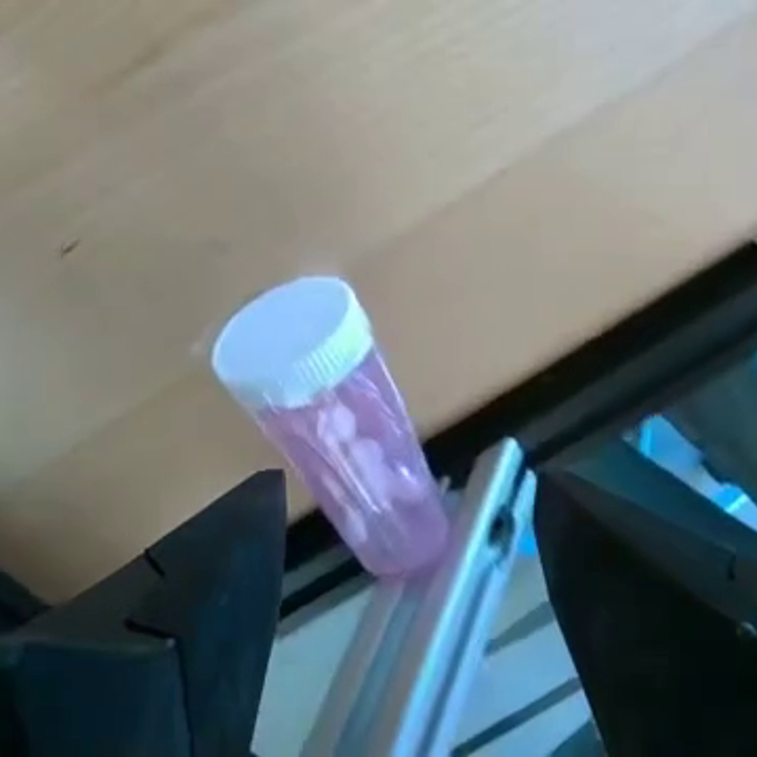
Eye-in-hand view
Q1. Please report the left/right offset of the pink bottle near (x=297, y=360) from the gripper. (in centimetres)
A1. Left 1.7 centimetres

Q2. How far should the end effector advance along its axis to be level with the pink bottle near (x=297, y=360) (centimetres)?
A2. 0.6 centimetres

